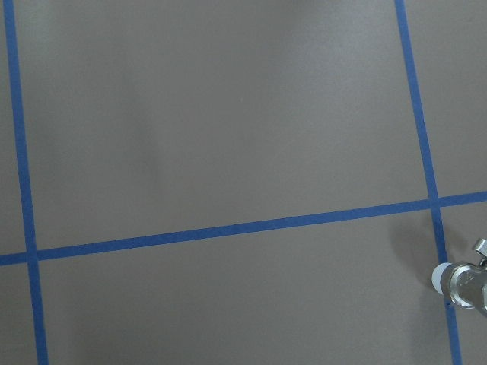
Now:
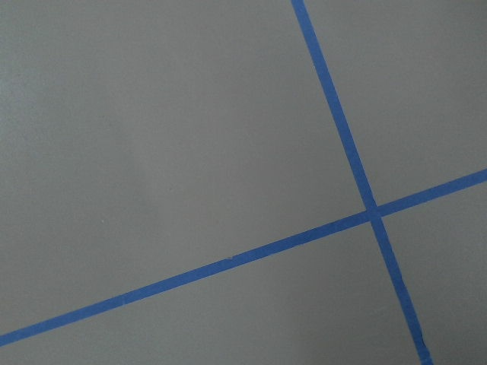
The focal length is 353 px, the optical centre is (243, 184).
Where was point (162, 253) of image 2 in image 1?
out of view
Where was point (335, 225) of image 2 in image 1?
[3, 259]
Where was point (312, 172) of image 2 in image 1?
out of view
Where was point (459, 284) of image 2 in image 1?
[102, 336]
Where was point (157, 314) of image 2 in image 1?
out of view
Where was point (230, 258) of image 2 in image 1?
out of view
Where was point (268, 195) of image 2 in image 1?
out of view
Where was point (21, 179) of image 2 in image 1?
out of view
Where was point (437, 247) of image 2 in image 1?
[90, 298]
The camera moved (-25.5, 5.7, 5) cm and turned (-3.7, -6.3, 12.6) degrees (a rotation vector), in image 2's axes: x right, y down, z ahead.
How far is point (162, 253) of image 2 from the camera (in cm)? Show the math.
In image 1: out of view, so can't triangulate
Depth by eye: about 32.8 cm
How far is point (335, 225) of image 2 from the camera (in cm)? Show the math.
In image 1: (3, 259)
Lens distortion: small
Corrected for the turn = (3, 259) rotated by (3.7, 6.3, -12.6) degrees = (76, 274)
Shift in x = 76 - 335 = -259 px
Pixels from centre = 76 - 243 = -167 px
Depth = (focal length * move right - pixels from centre * move ahead) / shift = (353 * (-25.5) - (-167) * 5) / (-259) = (-9001.5 - (-835)) / (-259) = -8166.5 / (-259) = 31.5 cm
